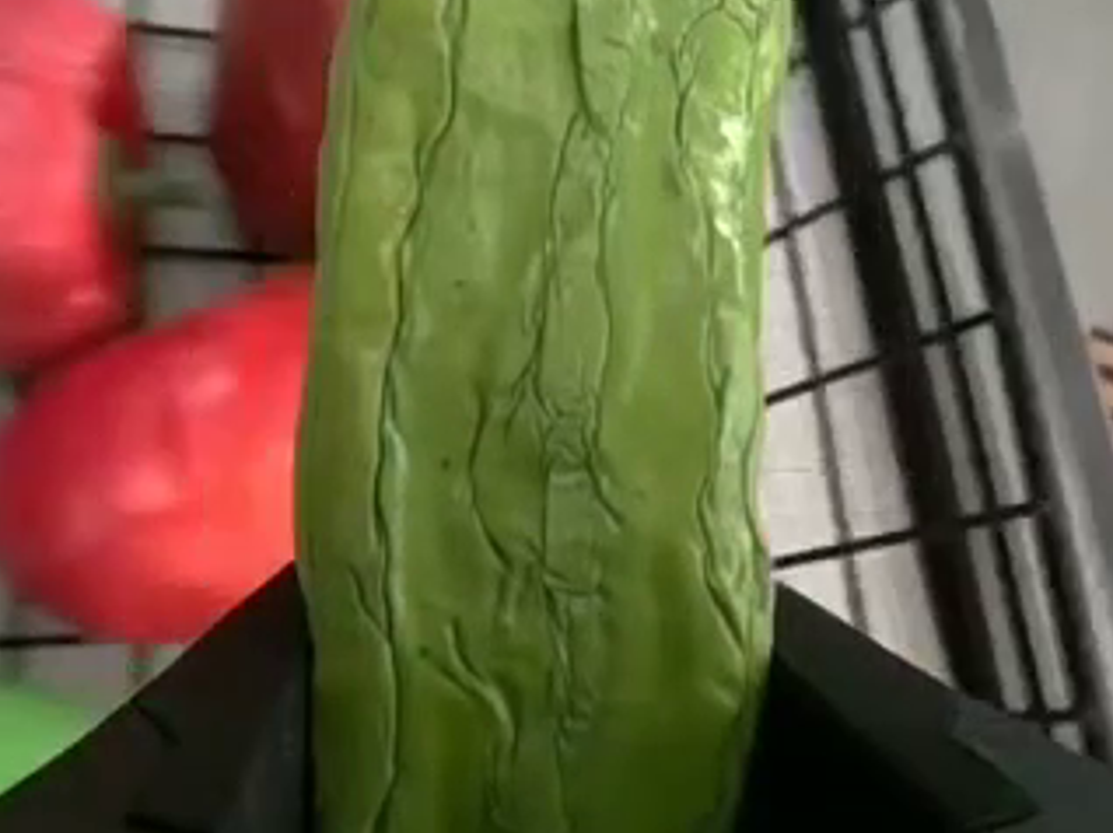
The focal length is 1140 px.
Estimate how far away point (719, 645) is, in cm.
7.9
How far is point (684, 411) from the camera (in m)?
0.08
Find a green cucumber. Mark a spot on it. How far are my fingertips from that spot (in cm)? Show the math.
Where the fingertips would meet: pixel (538, 628), depth ≈ 10.9 cm
Green cucumber: pixel (537, 330), depth ≈ 8.1 cm
Forward = object depth − fingertip depth = 8.1 − 10.9 = -2.8 cm
Right of the fingertips ≈ -0.3 cm
Down from the fingertips ≈ -2.6 cm
Straight-line distance = √(forward² + right² + down²) = √((-2.8)² + (-0.3)² + (-2.6)²) = 3.8 cm
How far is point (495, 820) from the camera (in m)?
0.08
